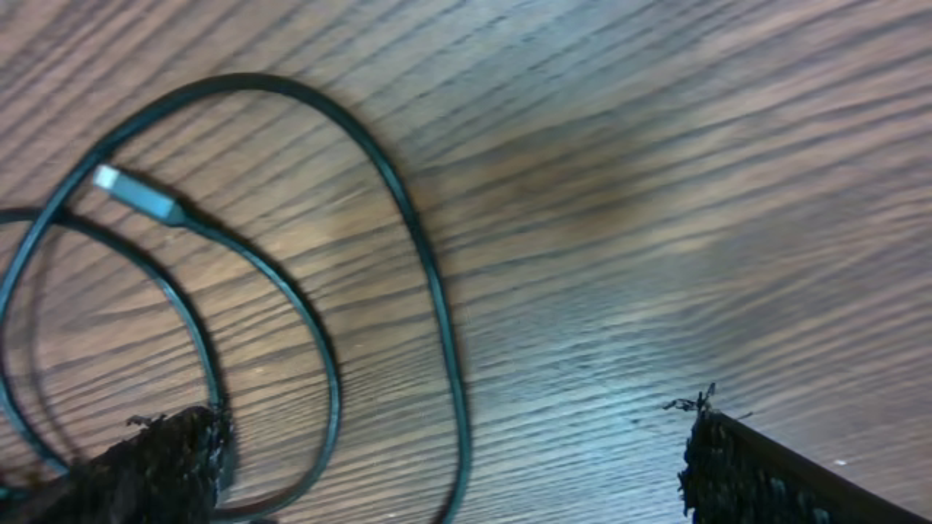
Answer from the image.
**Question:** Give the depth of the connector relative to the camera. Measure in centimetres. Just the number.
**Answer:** 15.5

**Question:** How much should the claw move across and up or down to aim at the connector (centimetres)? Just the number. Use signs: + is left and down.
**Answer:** [+10.4, -2.5]

